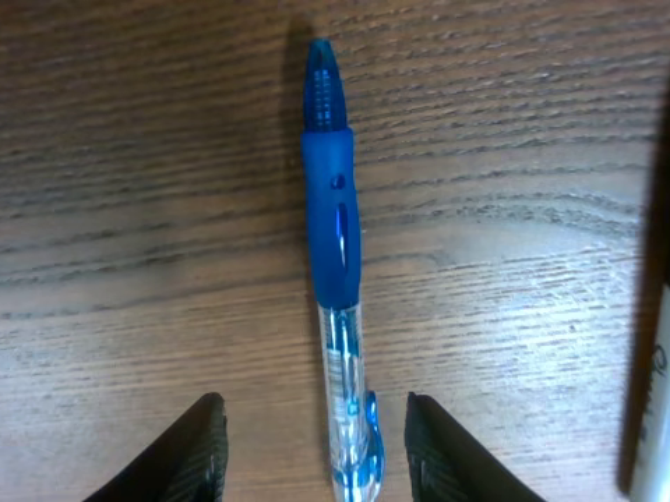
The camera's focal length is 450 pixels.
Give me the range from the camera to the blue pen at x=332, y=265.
104 mm
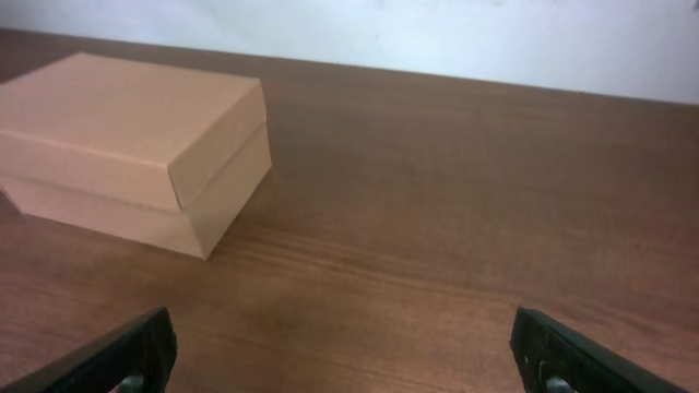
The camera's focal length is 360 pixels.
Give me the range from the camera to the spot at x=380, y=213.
340 mm
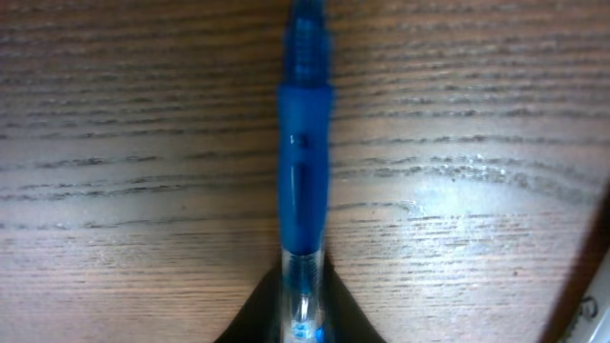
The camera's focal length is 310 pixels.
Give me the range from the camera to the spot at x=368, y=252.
90 mm
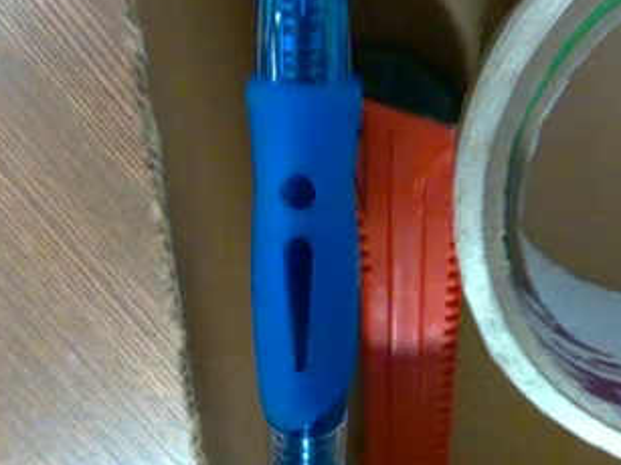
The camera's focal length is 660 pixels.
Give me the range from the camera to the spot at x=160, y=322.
196 mm
